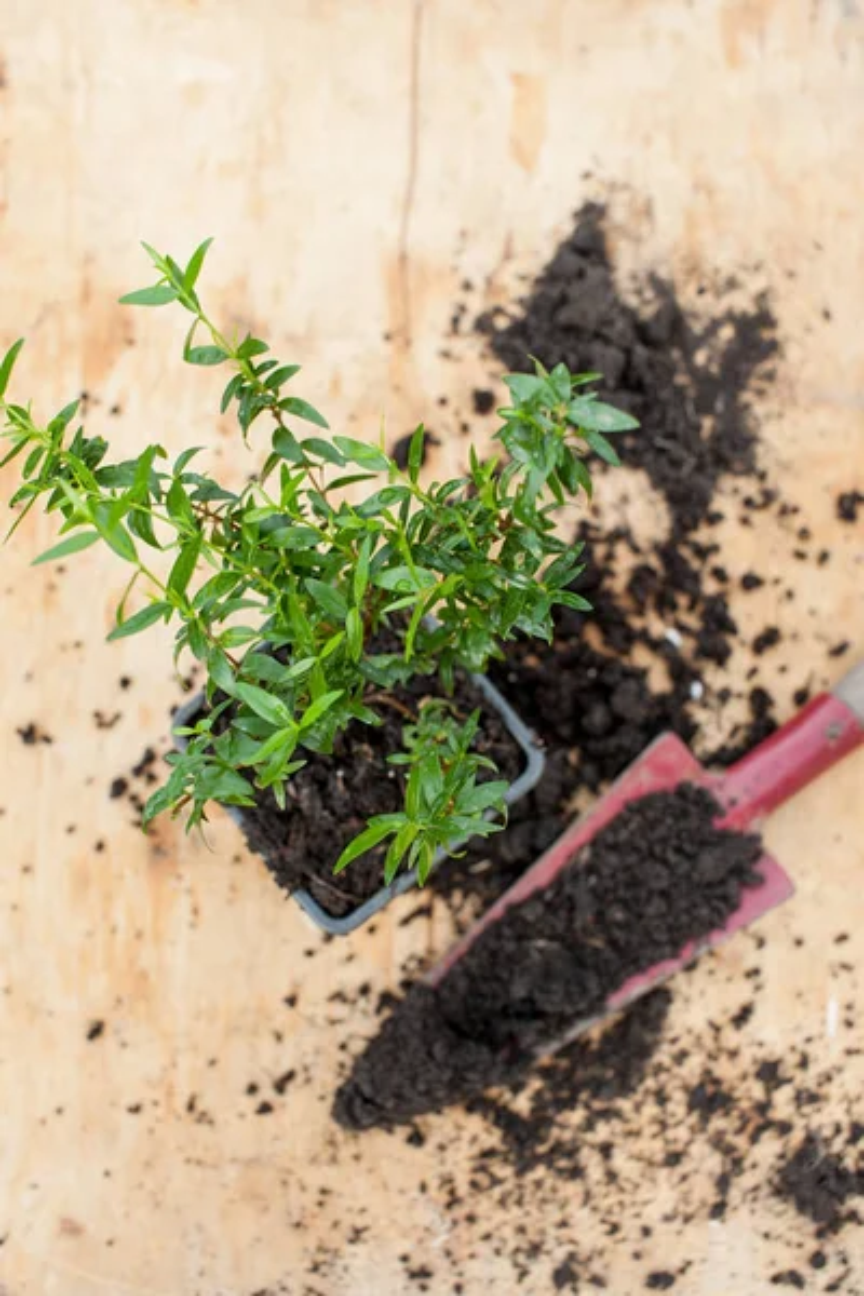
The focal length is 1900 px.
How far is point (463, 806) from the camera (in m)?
0.50
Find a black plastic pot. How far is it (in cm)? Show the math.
Position in the image: (407, 875)
Edges: (243, 824), (545, 759)
Apparent span = √((545 − 243)² + (824 − 759)²) = 309 px
Real span ≈ 9.8 cm
Depth = focal length × real span / apparent span = 1900 × 9.8 / 309 = 60.3 cm
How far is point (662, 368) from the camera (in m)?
0.68
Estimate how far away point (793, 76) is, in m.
0.70
